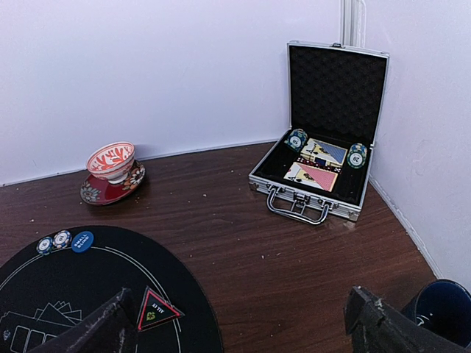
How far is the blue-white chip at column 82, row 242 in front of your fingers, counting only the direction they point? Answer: For the fingertips to be even with the blue-white chip at column 82, row 242, the arm must advance 0.230 m.
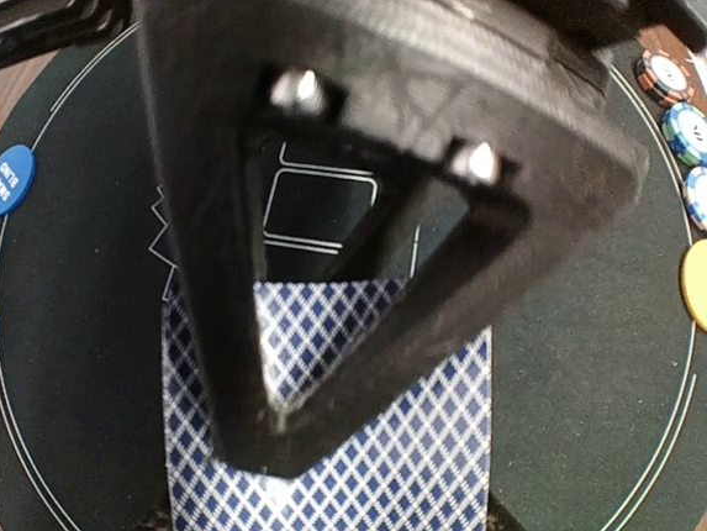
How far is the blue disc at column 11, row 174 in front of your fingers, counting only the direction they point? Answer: For the fingertips to be even with the blue disc at column 11, row 174, the arm must advance 0.146 m.
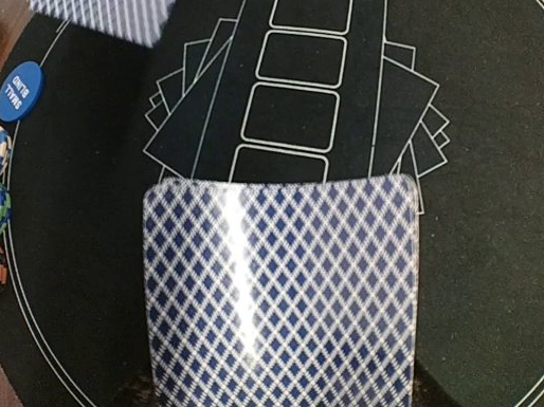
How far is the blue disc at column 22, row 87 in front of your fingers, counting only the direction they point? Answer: For the fingertips to be even with the blue disc at column 22, row 87, the arm must advance 0.150 m.
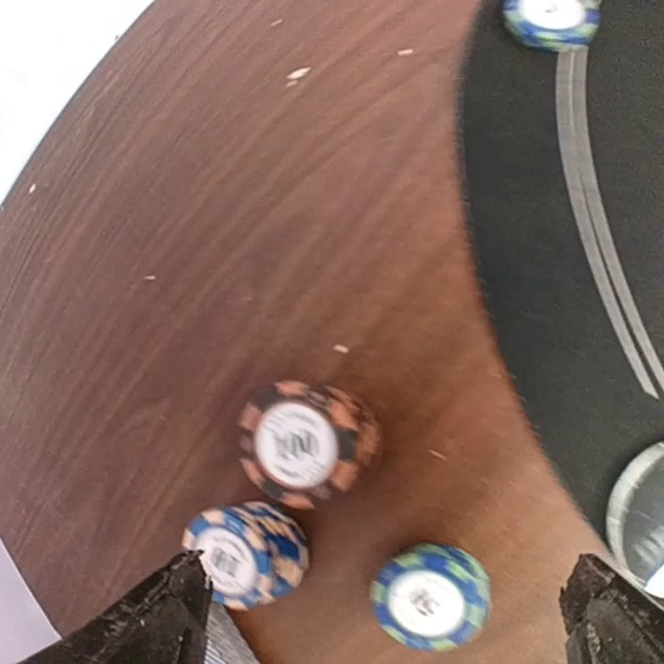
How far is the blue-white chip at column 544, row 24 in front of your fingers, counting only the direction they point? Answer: For the fingertips to be even with the blue-white chip at column 544, row 24, the arm must advance 0.147 m.
